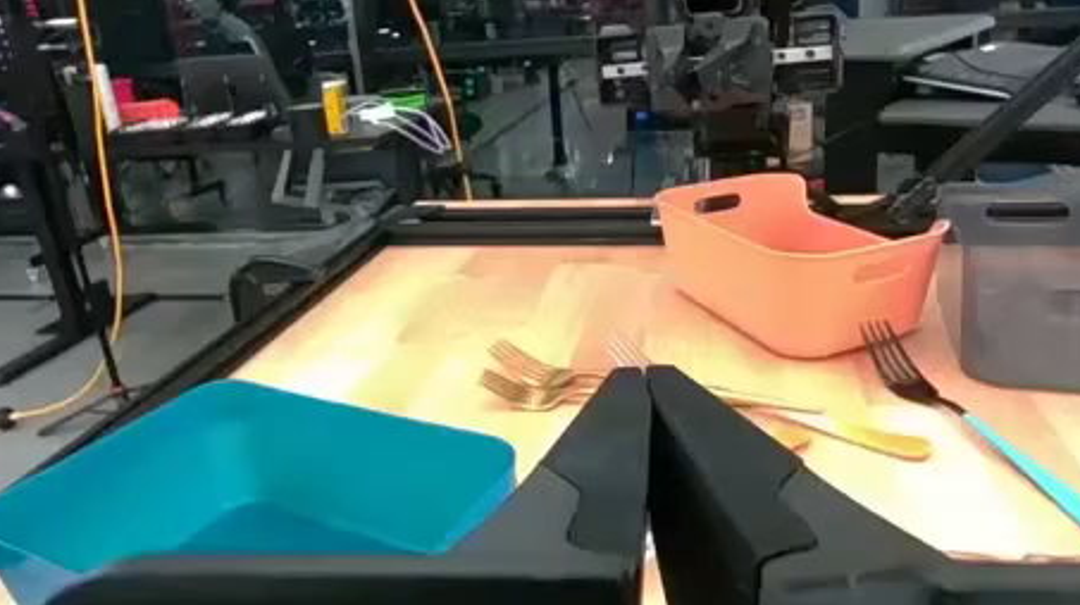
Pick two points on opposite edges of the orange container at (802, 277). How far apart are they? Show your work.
Actual size ~ 19.5 cm
Edges: (662, 224), (921, 306)
Size in the image = sqrt((921 - 662)**2 + (306 - 224)**2) = 272 px
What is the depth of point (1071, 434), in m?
0.416
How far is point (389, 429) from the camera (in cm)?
34.7
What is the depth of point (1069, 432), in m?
0.418
